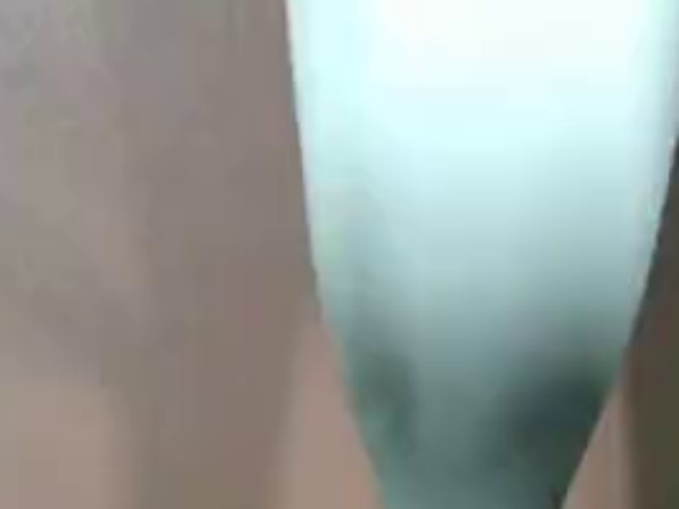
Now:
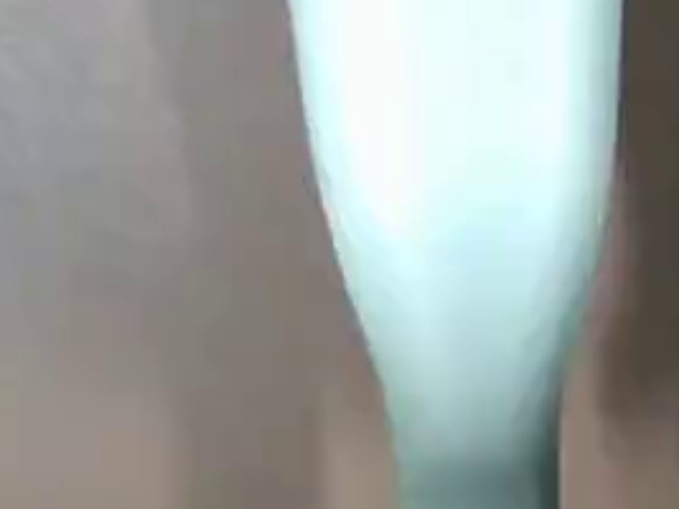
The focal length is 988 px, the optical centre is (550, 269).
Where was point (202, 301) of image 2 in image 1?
[74, 284]
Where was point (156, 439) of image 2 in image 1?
[41, 417]
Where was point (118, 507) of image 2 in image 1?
[7, 482]
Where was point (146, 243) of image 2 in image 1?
[0, 225]
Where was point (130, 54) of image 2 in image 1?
out of view
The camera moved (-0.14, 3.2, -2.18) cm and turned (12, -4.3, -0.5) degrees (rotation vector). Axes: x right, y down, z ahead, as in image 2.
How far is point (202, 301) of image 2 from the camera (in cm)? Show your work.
In image 1: (74, 284)
Lens distortion: small
Corrected for the turn = (74, 284) rotated by (-12, 4.3, 0.5) degrees = (151, 487)
Shift in y = 487 - 301 = 186 px
Pixels from centre = 487 - 269 = 218 px
Depth = (focal length * move down - pixels from centre * move ahead) / shift = (988 * 3.2 - 218 * (-2.18)) / 186 = (3161.6 - (-475.24)) / 186 = 3636.84 / 186 = 19.6 cm
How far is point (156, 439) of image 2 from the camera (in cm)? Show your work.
In image 1: (41, 417)
Lens distortion: small
Corrected for the turn = (41, 417) rotated by (-12, 4.3, 0.5) degrees = (105, 625)
Shift in y = 625 - 439 = 186 px
Pixels from centre = 625 - 269 = 356 px
Depth = (focal length * move down - pixels from centre * move ahead) / shift = (988 * 3.2 - 356 * (-2.18)) / 186 = (3161.6 - (-776.08)) / 186 = 3937.68 / 186 = 21.2 cm
